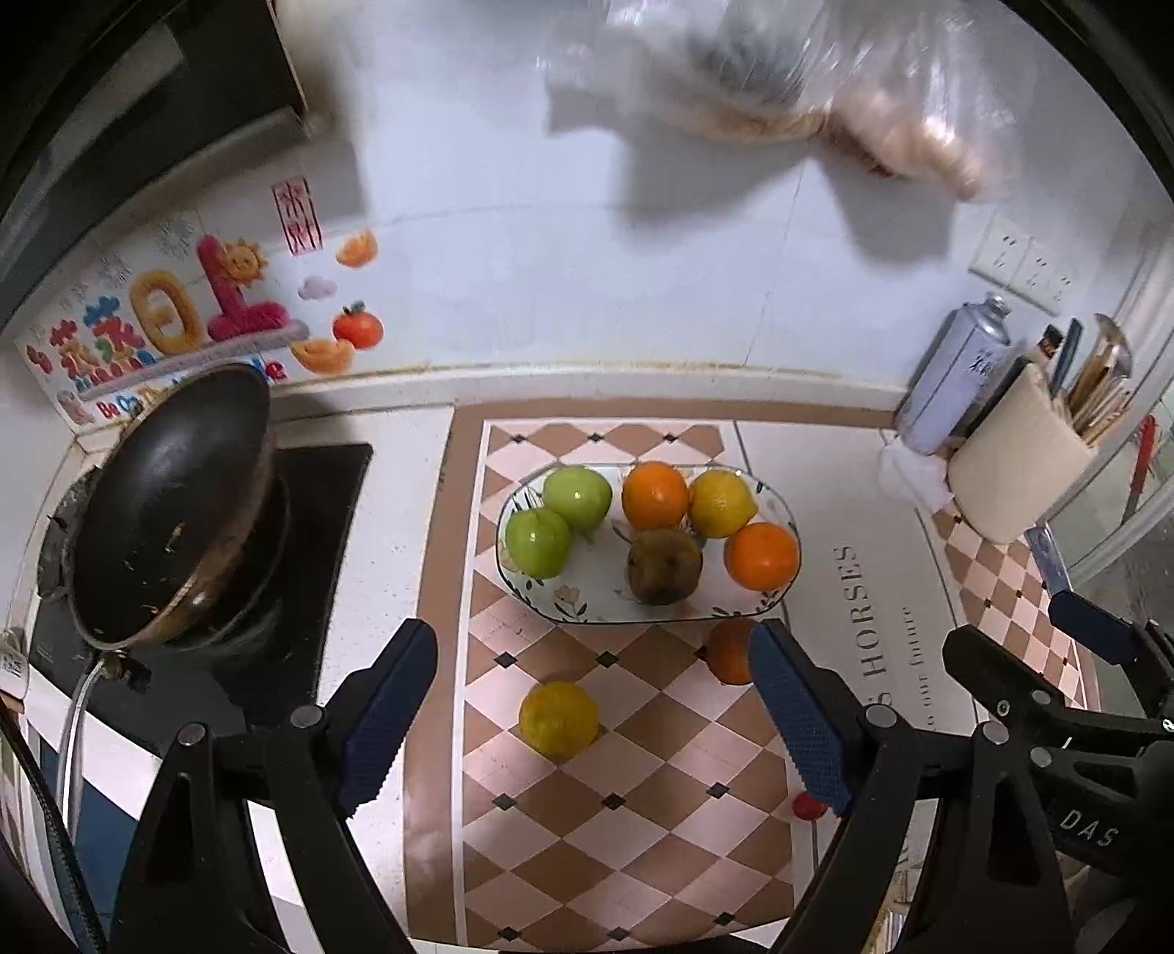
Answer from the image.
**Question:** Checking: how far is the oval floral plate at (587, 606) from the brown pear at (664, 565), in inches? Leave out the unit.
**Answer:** 3.1

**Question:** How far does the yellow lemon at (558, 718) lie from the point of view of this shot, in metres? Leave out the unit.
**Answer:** 0.280

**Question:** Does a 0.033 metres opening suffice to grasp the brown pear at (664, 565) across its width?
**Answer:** no

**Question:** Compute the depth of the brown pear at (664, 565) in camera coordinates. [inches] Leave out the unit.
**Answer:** 13.0

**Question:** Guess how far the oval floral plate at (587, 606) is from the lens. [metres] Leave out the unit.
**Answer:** 0.367

